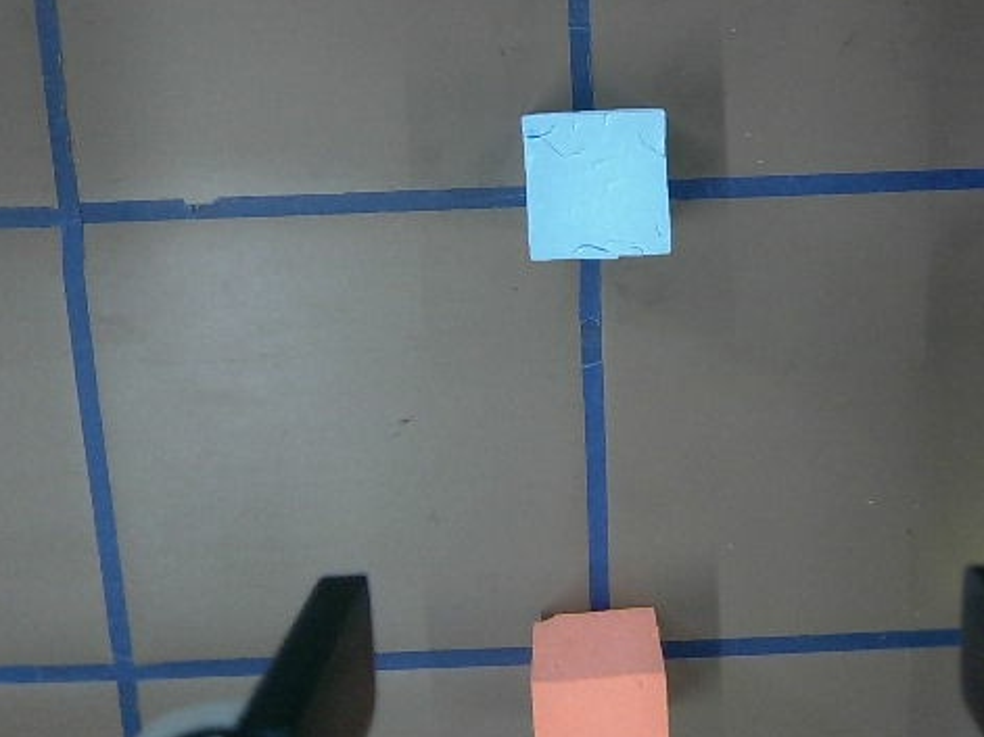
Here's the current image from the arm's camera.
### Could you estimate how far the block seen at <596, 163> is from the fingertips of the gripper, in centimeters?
25.5

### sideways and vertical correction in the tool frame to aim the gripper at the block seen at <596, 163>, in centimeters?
1.0 left; 6.3 up

